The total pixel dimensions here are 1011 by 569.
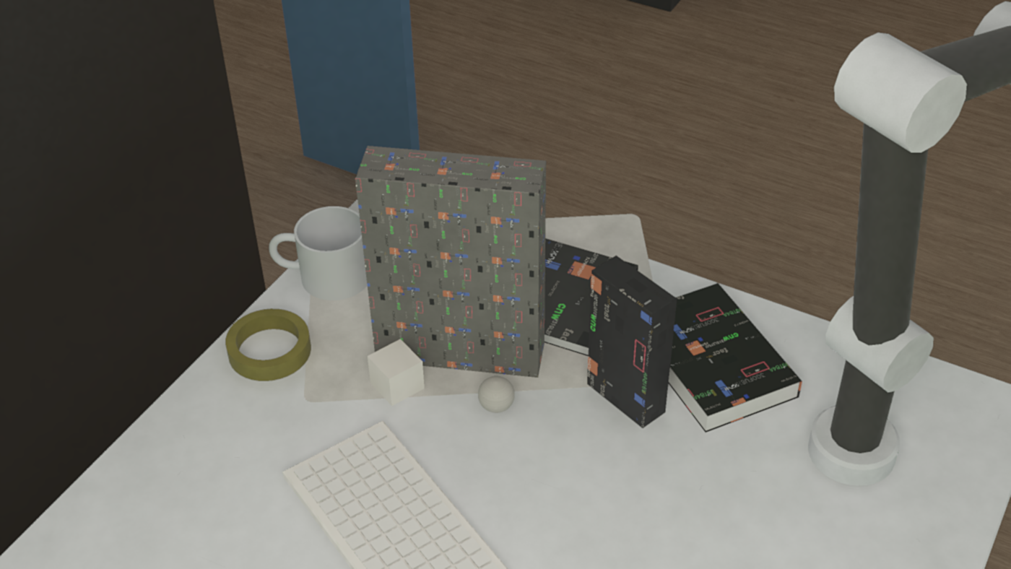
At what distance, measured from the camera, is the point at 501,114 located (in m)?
3.372

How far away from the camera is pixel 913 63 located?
1.121m

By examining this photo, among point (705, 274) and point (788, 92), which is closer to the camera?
point (705, 274)

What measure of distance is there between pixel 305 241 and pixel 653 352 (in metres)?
0.509

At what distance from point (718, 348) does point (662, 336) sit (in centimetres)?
16.1

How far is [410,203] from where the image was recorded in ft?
4.802

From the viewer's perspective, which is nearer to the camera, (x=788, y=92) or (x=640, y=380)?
(x=640, y=380)

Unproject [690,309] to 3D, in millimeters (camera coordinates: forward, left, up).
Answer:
(1661, -226, -31)

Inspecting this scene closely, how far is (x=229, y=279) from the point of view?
2175 millimetres

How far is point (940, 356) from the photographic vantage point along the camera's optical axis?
107.90 inches

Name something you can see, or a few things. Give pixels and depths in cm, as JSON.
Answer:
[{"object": "ball", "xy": [496, 394], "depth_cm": 155.1}]

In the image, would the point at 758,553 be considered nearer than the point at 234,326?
Yes

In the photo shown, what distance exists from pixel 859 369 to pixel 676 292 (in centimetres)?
37.0

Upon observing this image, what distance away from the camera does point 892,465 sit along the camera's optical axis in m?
1.492

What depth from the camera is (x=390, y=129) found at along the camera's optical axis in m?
3.043

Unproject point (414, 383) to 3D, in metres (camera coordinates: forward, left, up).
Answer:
(1.592, 0.106, -0.116)

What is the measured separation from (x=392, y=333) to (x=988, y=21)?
74.4 centimetres

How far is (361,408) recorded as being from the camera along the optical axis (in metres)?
1.588
